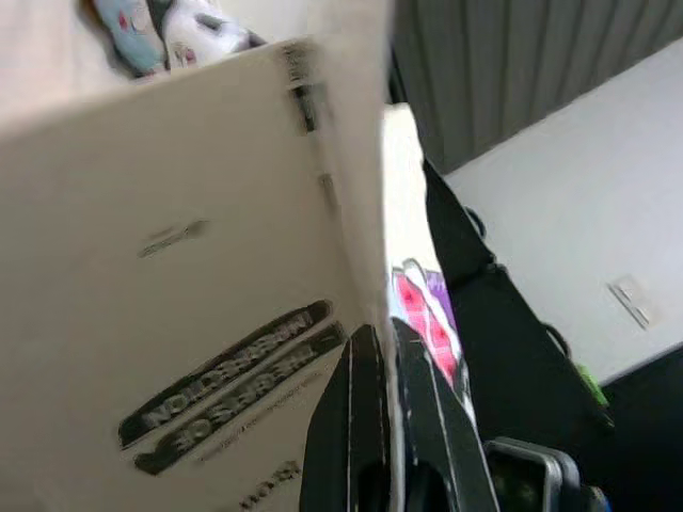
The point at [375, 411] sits 78 mm from the camera.
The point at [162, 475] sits 142 mm from the camera.
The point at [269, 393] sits 143 mm from the camera.
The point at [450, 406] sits 76 mm from the camera.
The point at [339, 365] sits 87 mm from the camera.
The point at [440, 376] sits 82 mm from the camera.
